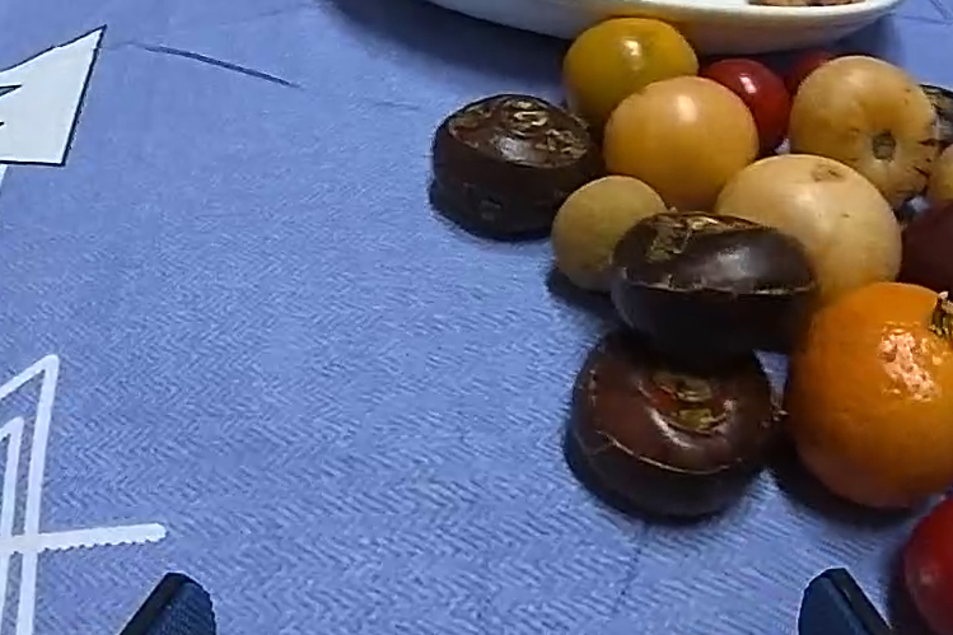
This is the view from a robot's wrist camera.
With x increasing rightward in the image, would sorting the list [the dark brown fruit located at (508,155), the orange located at (890,374)] by descending x leave it unchanged? no
Scanning the photo from right to left, which object comes up first: the dark brown fruit located at (508,155) or the orange located at (890,374)? the orange
